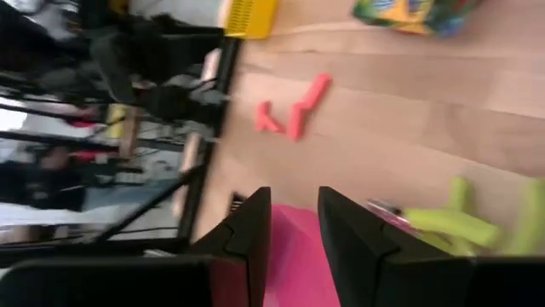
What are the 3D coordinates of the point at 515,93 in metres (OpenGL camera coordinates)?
(0.211, 0.050, -0.237)

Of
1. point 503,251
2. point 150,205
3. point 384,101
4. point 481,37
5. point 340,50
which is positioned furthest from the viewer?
point 150,205

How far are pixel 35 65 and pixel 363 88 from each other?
14.17 inches

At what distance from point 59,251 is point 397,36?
742 millimetres

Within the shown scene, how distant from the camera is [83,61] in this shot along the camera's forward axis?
0.930 feet

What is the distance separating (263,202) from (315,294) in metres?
0.35

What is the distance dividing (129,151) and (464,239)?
1893 millimetres

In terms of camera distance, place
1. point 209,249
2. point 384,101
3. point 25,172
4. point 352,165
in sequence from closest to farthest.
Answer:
point 209,249, point 384,101, point 352,165, point 25,172

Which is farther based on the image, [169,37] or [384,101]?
[384,101]

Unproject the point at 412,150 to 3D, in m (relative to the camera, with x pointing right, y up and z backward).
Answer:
(0.154, 0.002, -0.301)

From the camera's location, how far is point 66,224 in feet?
6.20

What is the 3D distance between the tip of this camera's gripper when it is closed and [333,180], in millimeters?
287

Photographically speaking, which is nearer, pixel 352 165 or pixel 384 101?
pixel 384 101

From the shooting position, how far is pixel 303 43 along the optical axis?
0.48m

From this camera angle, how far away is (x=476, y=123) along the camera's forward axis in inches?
10.11

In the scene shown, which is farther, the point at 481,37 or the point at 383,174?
the point at 383,174

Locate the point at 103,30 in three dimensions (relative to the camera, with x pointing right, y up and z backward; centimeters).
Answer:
(-17.0, 12.3, -27.7)

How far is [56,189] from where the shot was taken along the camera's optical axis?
1820 millimetres

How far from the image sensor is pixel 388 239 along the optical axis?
6.5cm

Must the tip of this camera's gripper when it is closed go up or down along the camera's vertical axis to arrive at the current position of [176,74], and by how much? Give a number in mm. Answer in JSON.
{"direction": "up", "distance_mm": 98}

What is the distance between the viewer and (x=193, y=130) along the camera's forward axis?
736 mm

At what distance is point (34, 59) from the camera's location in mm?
255

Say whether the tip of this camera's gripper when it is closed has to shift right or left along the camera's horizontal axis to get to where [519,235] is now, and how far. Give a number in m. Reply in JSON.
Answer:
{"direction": "right", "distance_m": 0.189}

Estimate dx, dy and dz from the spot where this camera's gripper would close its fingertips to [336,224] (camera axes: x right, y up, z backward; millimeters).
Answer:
(9, -3, 26)

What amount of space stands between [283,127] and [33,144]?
199.6 centimetres

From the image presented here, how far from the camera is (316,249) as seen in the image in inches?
15.38
